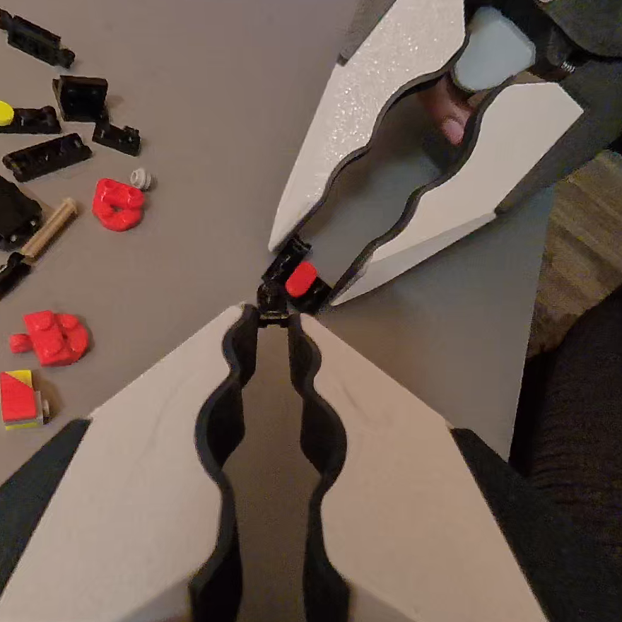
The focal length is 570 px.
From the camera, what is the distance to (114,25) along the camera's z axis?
9.47 inches

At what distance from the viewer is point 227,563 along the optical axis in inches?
2.80

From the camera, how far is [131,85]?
0.754 ft

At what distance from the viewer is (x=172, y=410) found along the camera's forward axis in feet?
0.315

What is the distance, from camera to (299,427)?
19.4cm

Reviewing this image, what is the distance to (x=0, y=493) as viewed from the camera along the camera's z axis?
77mm

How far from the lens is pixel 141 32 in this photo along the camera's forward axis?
246 millimetres

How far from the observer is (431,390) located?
0.759 ft

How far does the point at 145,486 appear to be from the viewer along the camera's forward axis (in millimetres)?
80
